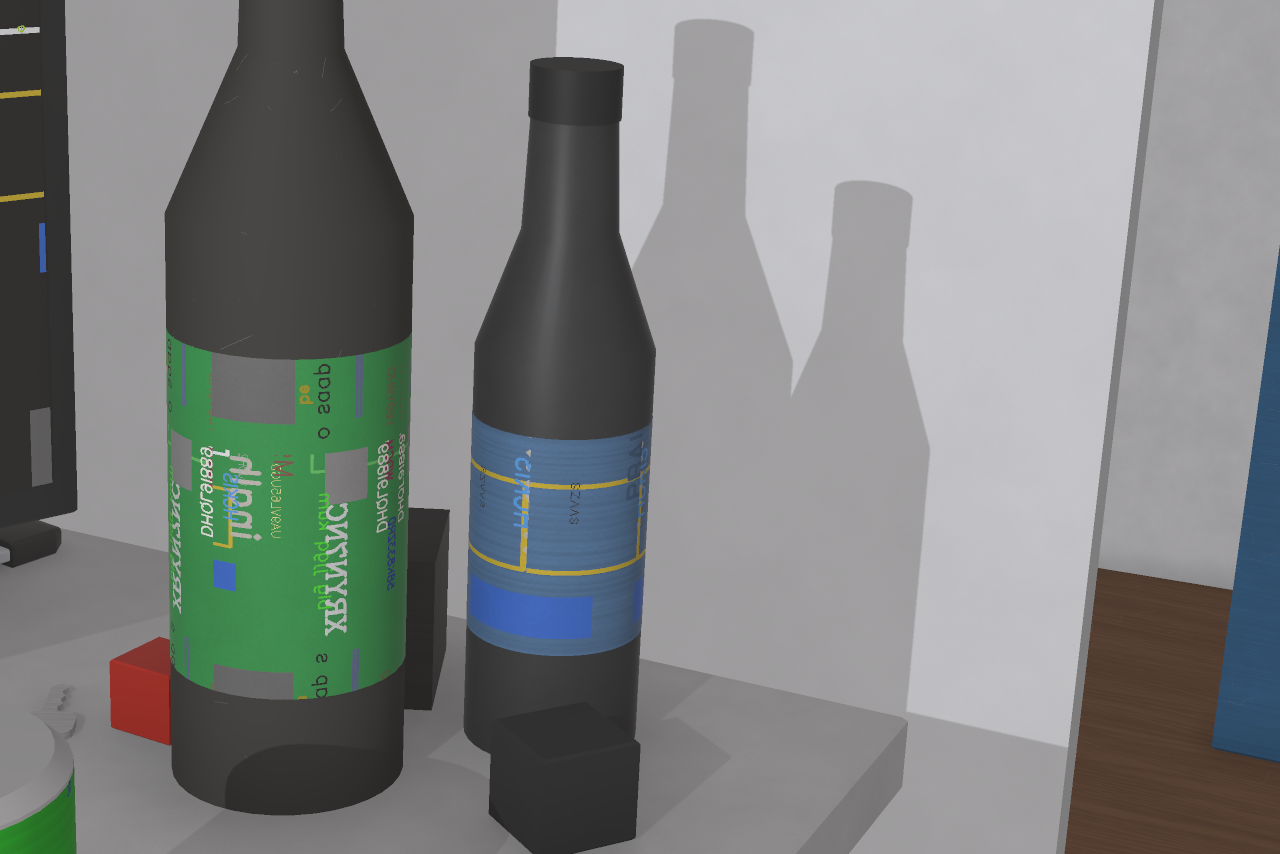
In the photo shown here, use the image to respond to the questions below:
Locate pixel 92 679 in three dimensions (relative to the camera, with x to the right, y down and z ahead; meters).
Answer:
(-0.195, 0.090, 0.813)

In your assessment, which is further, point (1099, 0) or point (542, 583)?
point (1099, 0)

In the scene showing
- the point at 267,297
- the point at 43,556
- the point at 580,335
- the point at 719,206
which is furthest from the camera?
the point at 719,206

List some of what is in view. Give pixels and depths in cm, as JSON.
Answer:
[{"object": "bottle", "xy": [561, 429], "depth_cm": 72.9}]

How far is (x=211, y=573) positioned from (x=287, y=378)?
0.070 metres

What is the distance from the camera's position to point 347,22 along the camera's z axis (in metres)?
1.115

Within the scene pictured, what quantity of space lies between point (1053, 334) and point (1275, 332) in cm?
138.0

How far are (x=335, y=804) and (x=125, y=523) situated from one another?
0.563 meters

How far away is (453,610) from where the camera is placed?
3.861 ft

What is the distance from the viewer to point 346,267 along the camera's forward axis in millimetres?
675

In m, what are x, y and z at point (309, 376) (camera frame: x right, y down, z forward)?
(-0.099, -0.015, 0.679)

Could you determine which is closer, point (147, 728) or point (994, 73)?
point (147, 728)

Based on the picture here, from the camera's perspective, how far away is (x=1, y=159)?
67.4cm

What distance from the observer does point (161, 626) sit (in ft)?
2.829

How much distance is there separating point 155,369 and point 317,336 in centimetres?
56.5

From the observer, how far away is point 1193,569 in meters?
2.927

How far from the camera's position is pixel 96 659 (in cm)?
83.0

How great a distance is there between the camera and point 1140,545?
294.3 cm
